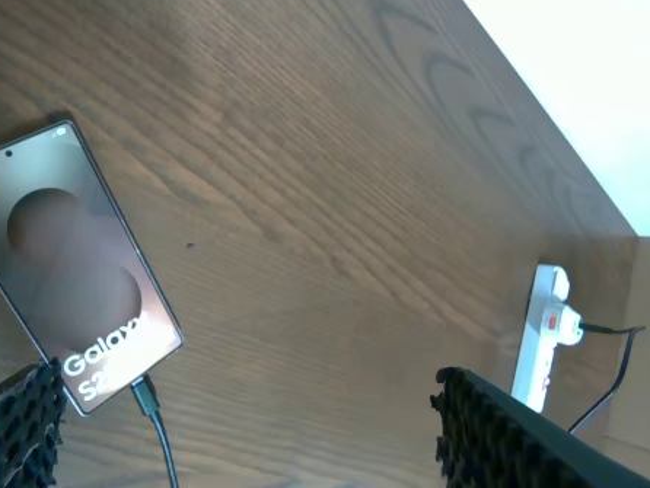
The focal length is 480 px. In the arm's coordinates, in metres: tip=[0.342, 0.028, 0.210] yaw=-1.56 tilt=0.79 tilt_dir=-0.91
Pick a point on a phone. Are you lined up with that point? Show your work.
Phone: pixel (28, 197)
Where the gripper would land if it went straight down: (20, 283)
Offset right in the image ≈ 0.004 m
Offset up in the image ≈ 0.047 m
Image right, in the arm's axes = (cos(yaw), sin(yaw)) = (cos(-1.56), sin(-1.56)) = (0.011, -1.000)
Image up, in the arm's axes = (-sin(yaw), cos(yaw)) = (1.000, 0.011)
Move = offset right · image right + offset up · image up = 0.004 · (0.011, -1.000) + 0.047 · (1.000, 0.011) = (0.047, -0.003) m
New position = tip + move = (0.342, 0.028) + (0.047, -0.003) = (0.389, 0.025) m
Length of the move = √(0.047² + (-0.003)²) = 0.047 m
Lined up (within 0.02 m)? 0.047 ≥ 0.02, so no
